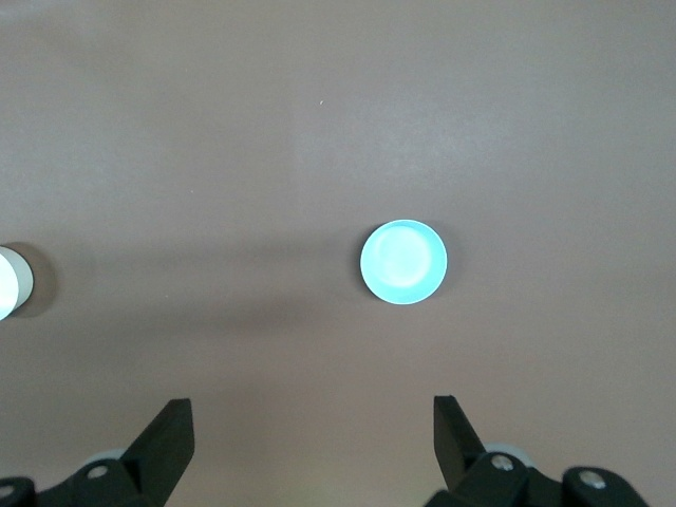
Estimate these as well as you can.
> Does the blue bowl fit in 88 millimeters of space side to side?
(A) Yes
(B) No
B
